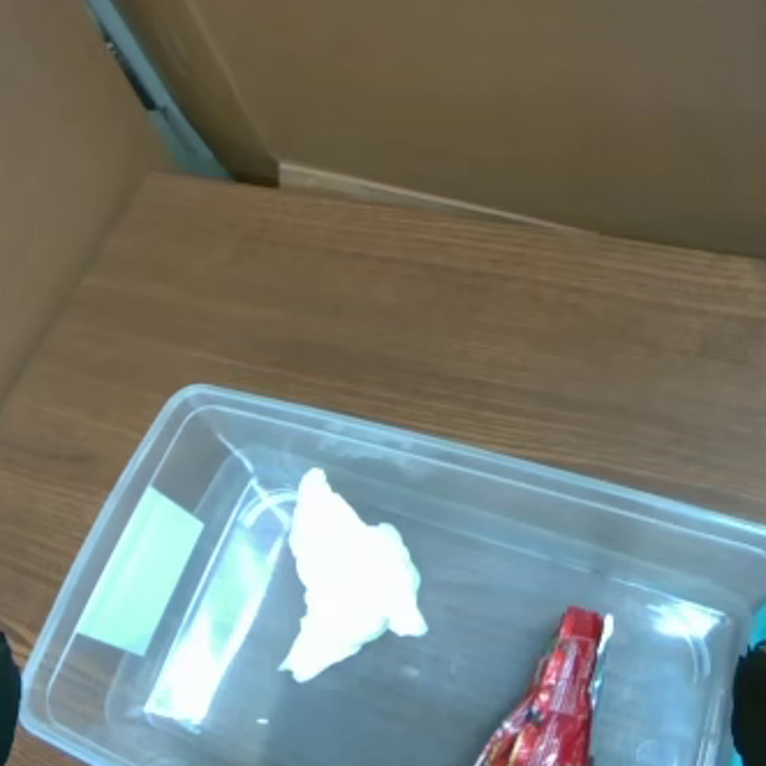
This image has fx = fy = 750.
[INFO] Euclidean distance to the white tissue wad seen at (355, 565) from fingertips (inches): 12
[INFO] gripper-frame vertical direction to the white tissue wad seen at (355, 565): down
